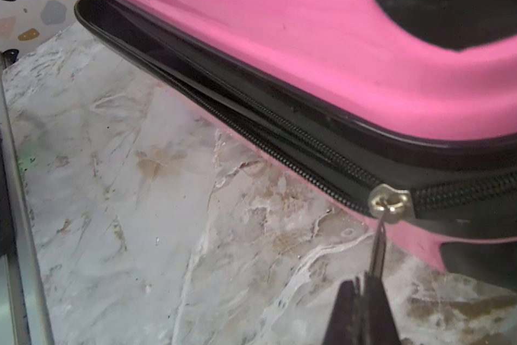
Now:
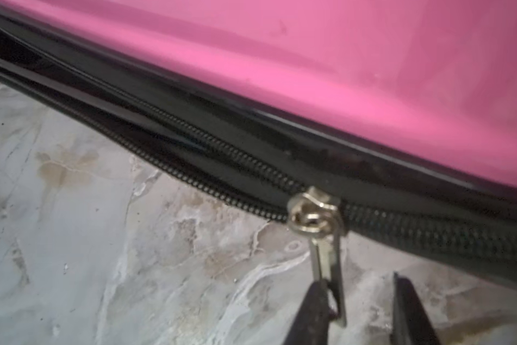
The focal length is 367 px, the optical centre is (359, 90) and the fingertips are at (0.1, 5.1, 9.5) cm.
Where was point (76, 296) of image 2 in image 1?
[165, 263]
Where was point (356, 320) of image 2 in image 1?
[400, 292]
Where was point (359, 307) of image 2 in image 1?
[402, 282]
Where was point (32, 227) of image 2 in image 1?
[130, 208]
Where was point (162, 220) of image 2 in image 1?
[238, 207]
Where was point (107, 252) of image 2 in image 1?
[192, 229]
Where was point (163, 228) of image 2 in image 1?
[240, 213]
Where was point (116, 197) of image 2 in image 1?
[200, 187]
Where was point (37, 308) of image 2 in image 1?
[133, 270]
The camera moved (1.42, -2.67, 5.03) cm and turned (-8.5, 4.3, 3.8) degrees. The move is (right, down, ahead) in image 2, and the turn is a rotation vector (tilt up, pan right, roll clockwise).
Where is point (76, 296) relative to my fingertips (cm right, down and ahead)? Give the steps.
Same point in image 1: (165, 263)
Lens distortion: small
With the camera's turn undone = (165, 263) rotated by (8.5, -4.3, -3.8) degrees = (151, 219)
Disparity in y = 219 - 296 = -77 px
Pixels from centre = 219 - 90 = 129 px
Depth = (focal length * move down - pixels from centre * move ahead) / disparity = (367 * (-2.67) - 129 * 5.03) / (-77) = (-979.89 - 648.87) / (-77) = -1628.76 / (-77) = 21.2 cm
Right of the camera ~ -16.4 cm
Down from the camera ~ 11.1 cm
Offset = (right, down, depth) - fingertips = (-16.4, 11.1, 21.2) - (0.1, 5.1, 9.5) = (-16.5, 6.0, 11.7) cm
Between the fingers? no
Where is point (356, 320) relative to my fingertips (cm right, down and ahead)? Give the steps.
Same point in image 1: (400, 292)
Lens distortion: small
With the camera's turn undone = (400, 292) rotated by (8.5, -4.3, -3.8) degrees = (381, 223)
Disparity in y = 223 - 320 = -97 px
Pixels from centre = 223 - 90 = 133 px
Depth = (focal length * move down - pixels from centre * move ahead) / disparity = (367 * (-2.67) - 133 * 5.03) / (-97) = (-979.89 - 668.99) / (-97) = -1648.88 / (-97) = 17.0 cm
Right of the camera ~ -0.1 cm
Down from the camera ~ 9.9 cm
Offset = (right, down, depth) - fingertips = (-0.1, 9.9, 17.0) - (0.1, 5.1, 9.5) = (-0.2, 4.8, 7.5) cm
Between the fingers? no
